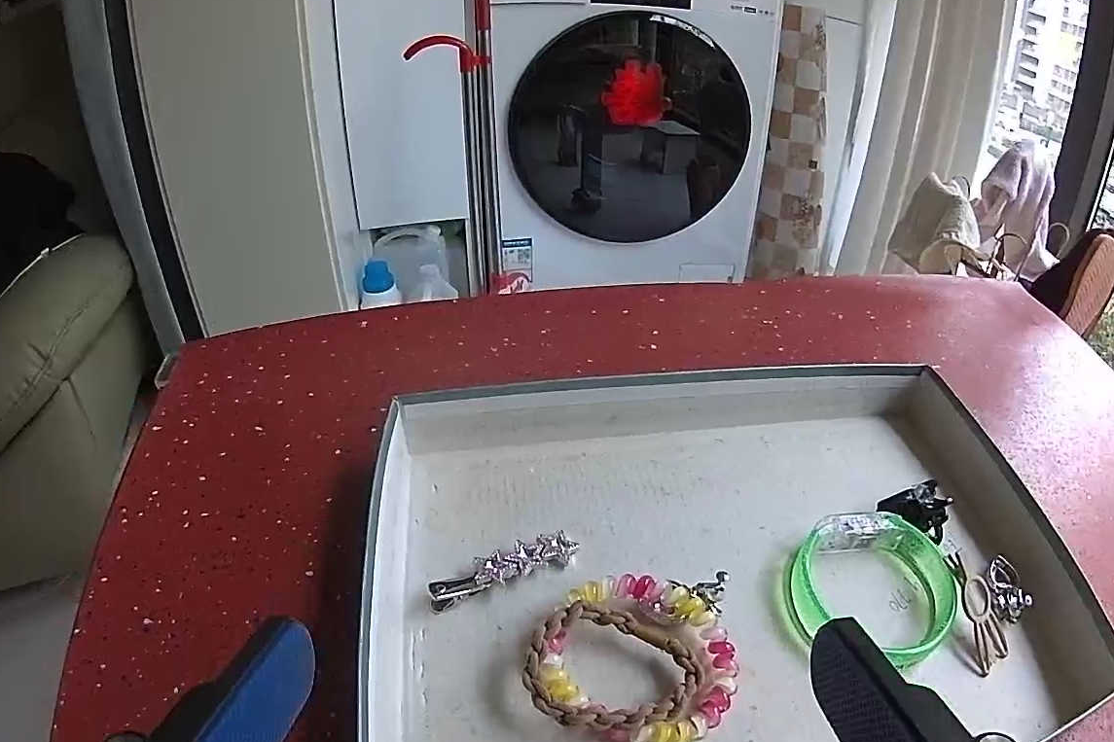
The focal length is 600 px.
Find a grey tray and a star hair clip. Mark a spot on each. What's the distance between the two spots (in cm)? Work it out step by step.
Grey tray: at (379, 660), depth ≈ 19.0 cm
Star hair clip: at (503, 567), depth ≈ 23.4 cm
Difference in the image plane ≈ 4.7 cm
Depth difference = 23.4 - 19.0 = 4.4 cm
Straight-line distance = √(difference in the image plane² + depth difference²) = √(4.7² + 4.4²) = 6.4 cm
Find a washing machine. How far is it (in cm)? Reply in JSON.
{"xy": [631, 125], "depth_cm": 105.2}
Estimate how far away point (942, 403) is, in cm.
28.4
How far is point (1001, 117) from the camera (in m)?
0.778
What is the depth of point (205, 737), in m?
0.068
